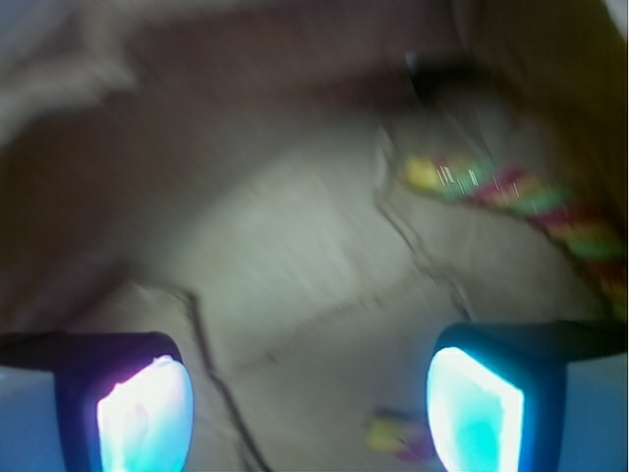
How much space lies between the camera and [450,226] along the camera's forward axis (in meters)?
0.15

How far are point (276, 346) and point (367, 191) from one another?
8.8 centimetres

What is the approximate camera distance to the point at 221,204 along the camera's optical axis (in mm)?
172

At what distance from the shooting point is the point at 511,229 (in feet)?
0.49

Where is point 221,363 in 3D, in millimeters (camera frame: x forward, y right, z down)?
(155, -37, 59)

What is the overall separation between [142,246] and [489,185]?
0.17 metres

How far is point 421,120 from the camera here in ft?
0.54

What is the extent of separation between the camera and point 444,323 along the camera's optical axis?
0.477ft

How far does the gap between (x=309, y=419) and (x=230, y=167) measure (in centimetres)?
12.7

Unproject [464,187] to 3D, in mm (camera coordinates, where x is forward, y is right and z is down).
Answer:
(146, 76, -25)

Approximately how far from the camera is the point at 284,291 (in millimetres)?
159

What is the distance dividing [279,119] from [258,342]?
110 millimetres

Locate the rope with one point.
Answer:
(521, 202)

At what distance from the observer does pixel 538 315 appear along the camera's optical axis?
140 millimetres

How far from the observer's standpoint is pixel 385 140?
16.4cm
